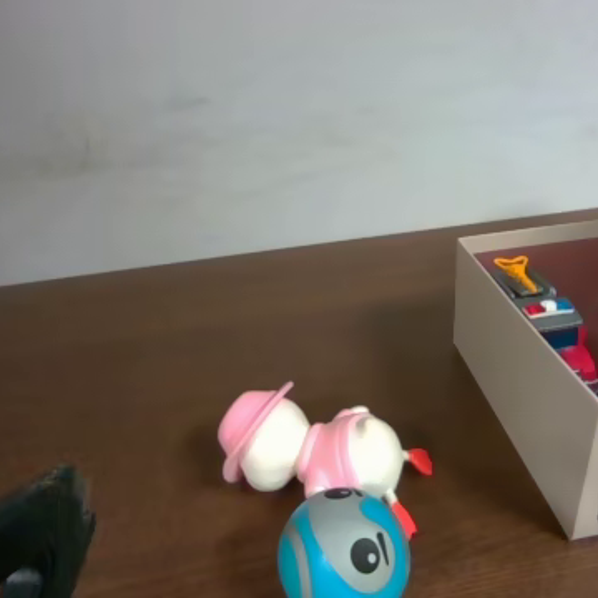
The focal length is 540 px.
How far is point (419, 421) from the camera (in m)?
0.363
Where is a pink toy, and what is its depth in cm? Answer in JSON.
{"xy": [343, 454], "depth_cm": 28.4}
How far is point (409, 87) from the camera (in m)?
0.576
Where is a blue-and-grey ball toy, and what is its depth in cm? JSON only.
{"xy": [343, 542], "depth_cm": 22.0}
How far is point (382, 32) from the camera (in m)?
0.546
